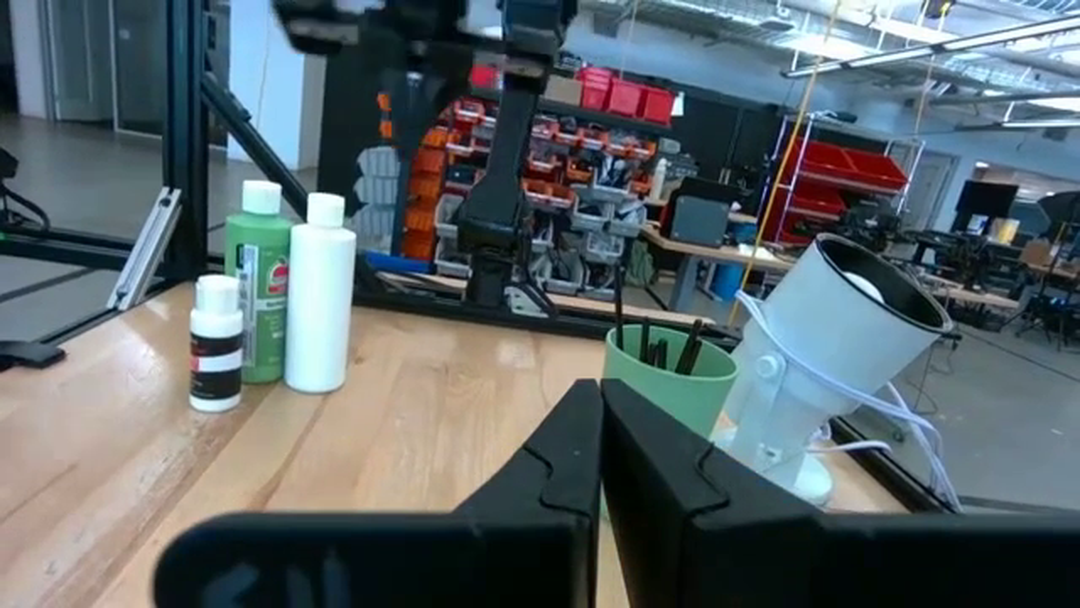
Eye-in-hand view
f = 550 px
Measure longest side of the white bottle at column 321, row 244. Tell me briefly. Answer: Somewhere around 16.2 centimeters.
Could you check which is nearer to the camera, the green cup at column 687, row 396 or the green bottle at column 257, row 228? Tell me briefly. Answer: The green cup is closer.
